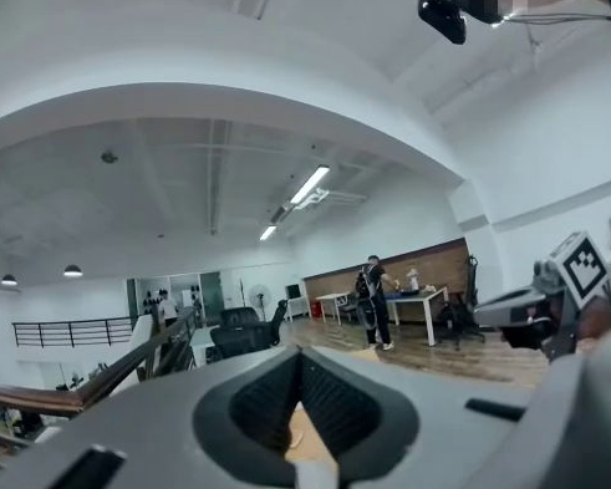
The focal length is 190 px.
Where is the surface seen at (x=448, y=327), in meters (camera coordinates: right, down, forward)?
(2.393, 1.363, 2.519)

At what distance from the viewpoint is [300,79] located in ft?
3.050

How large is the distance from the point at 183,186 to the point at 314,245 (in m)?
3.768

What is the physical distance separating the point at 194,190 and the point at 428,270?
466.8cm

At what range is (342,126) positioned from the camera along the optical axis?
1.060 metres

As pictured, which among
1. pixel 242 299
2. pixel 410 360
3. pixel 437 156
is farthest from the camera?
pixel 242 299

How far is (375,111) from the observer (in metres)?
1.251

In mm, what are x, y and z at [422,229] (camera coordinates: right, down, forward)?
(2017, -273, 2949)

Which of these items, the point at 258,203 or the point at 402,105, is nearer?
the point at 402,105

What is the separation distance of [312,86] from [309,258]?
514.1cm

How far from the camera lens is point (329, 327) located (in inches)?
163.83

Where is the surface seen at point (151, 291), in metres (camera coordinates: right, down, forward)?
(-4.770, 1.418, 4.711)

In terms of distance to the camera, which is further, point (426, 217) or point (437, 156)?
point (426, 217)

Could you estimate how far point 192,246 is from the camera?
16.298 feet

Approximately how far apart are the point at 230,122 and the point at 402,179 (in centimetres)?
293.7

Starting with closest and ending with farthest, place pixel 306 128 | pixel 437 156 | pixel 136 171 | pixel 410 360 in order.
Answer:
pixel 306 128
pixel 437 156
pixel 410 360
pixel 136 171

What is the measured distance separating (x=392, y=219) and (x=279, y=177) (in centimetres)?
237.1

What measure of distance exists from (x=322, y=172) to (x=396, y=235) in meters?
1.847

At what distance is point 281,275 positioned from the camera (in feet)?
18.874

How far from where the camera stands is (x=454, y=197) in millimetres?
2247

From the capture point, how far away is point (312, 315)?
5536mm

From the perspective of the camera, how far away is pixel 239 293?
16.815 ft

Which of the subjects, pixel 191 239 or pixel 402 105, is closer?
pixel 402 105
